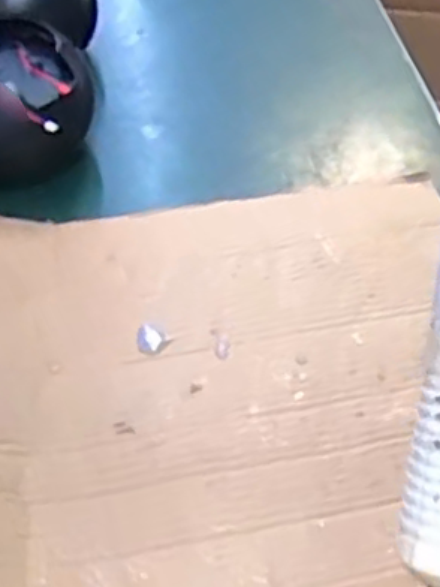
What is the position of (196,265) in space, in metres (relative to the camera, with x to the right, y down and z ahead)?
(-0.016, -0.019, 0.634)

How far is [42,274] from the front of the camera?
2.024 feet

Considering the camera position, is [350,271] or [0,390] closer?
[0,390]

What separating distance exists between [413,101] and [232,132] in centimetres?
15.2

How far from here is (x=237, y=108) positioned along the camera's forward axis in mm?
763

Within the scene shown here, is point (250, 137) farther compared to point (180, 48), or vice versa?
point (180, 48)

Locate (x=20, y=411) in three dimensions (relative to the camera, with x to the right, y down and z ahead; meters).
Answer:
(-0.115, 0.068, 0.542)

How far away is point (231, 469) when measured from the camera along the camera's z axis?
521mm

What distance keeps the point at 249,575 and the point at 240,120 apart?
0.393m

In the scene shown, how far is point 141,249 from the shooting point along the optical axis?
64.2cm

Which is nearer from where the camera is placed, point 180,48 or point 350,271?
point 350,271

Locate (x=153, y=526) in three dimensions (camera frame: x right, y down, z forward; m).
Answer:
(-0.035, 0.124, 0.498)

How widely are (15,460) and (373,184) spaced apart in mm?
336

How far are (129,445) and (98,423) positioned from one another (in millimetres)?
23

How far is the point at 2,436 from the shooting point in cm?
52.6

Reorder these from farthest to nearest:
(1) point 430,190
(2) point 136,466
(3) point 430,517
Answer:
(1) point 430,190 → (2) point 136,466 → (3) point 430,517

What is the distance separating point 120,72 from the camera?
81.2 cm

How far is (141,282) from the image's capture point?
62.0 cm

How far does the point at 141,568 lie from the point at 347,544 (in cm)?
10.8

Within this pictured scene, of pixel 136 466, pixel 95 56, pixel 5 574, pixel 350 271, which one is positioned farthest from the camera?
pixel 95 56

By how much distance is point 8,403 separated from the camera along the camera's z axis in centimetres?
54.4

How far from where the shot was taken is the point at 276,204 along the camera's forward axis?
679mm

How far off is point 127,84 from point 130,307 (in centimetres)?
27.1
